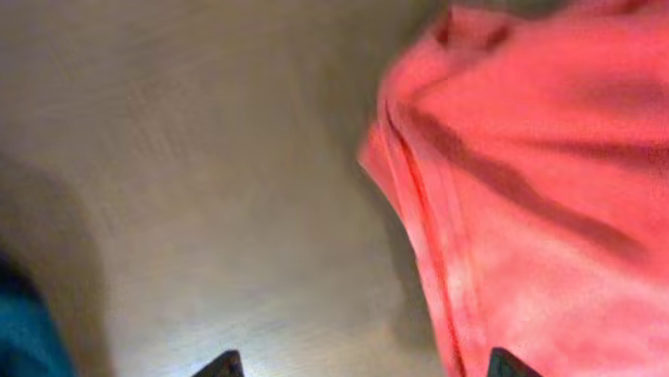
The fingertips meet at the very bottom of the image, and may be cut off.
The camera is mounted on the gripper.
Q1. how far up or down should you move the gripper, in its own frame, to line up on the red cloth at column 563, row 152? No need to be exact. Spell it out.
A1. Up: one centimetre.

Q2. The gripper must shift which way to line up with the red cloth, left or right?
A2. Right.

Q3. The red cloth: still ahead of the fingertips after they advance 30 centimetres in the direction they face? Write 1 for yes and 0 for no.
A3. 0

